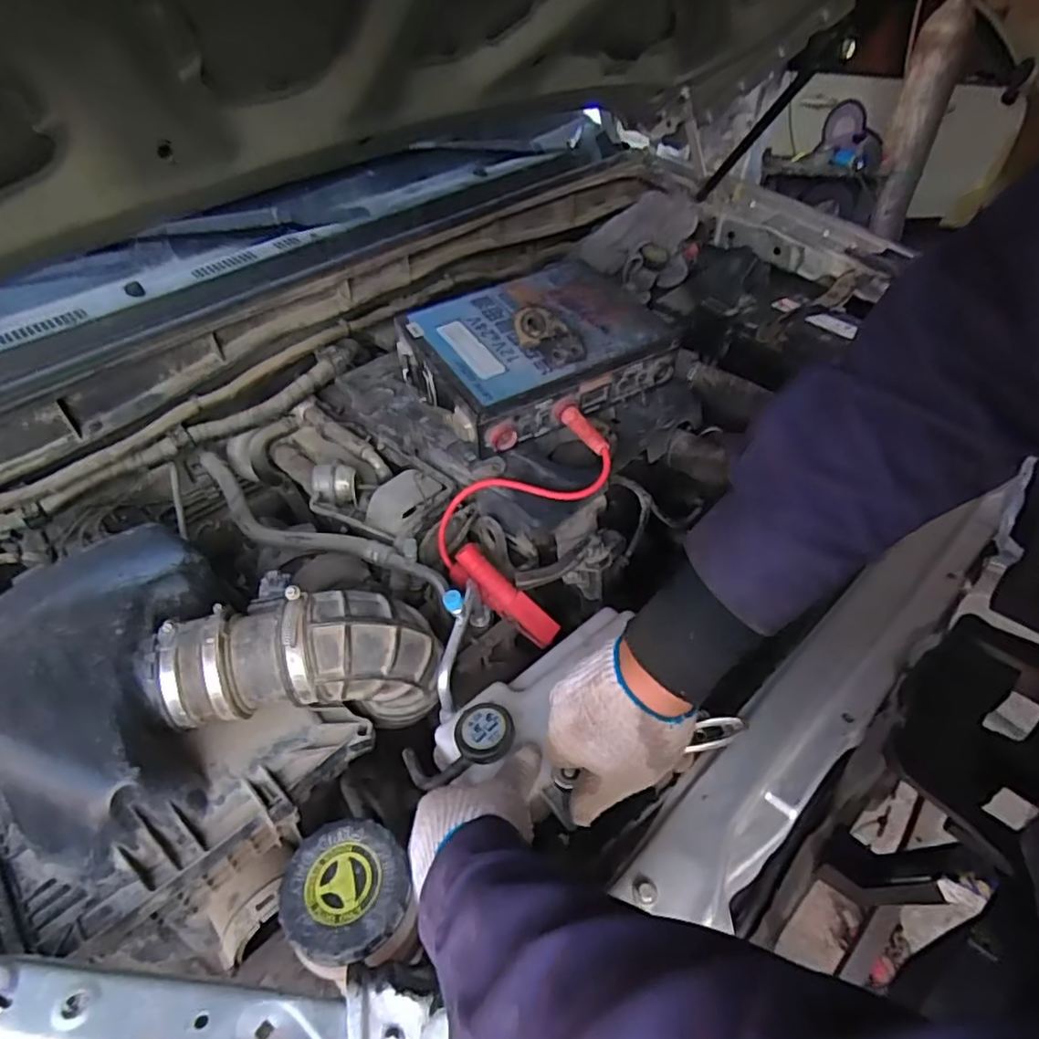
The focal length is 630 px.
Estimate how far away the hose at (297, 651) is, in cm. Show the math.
Edges: (153, 659), (440, 659)
Real span ≈ 25.1 cm
Span in the image = 440 - 153 = 287 px
Distance = focal length * real span / span in the image = 630 * 25.1 / 287 = 55.1 cm
